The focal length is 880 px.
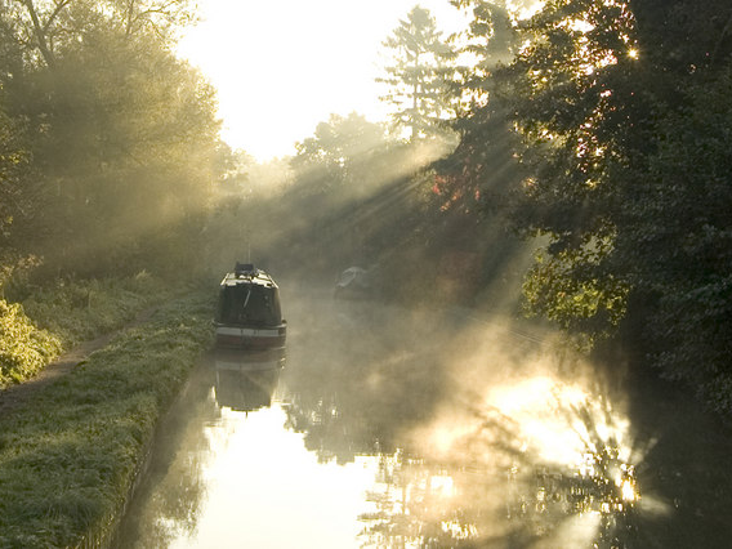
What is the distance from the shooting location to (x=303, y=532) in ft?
36.4

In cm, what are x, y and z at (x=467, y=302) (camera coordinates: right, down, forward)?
(536, 147, 4658)

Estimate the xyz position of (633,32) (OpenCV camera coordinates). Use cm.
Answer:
(627, -567, 2069)

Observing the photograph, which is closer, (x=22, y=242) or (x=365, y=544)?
(x=365, y=544)

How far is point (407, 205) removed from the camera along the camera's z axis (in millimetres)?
60674

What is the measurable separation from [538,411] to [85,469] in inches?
479

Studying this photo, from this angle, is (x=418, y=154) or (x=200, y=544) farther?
(x=418, y=154)

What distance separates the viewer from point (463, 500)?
12.5m

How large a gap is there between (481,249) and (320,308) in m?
10.3

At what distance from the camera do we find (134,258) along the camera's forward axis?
4474 centimetres

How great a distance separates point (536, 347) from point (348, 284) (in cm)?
2796

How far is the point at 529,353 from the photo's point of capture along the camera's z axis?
30226 millimetres

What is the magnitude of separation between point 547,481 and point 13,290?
1941 cm

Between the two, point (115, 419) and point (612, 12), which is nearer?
point (115, 419)

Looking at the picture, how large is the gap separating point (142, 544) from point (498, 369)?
18.0 m

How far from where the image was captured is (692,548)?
10.8 metres

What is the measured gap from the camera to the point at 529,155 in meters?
40.5

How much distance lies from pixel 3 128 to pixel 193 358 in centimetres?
743

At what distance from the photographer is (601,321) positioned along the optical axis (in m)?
21.9

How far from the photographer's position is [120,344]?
2327cm

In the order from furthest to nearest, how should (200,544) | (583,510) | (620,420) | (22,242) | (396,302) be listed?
1. (396,302)
2. (22,242)
3. (620,420)
4. (583,510)
5. (200,544)

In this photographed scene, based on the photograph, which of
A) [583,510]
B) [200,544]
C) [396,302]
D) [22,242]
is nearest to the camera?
[200,544]

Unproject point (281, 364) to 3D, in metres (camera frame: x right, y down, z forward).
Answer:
(-2.68, 2.85, 27.89)
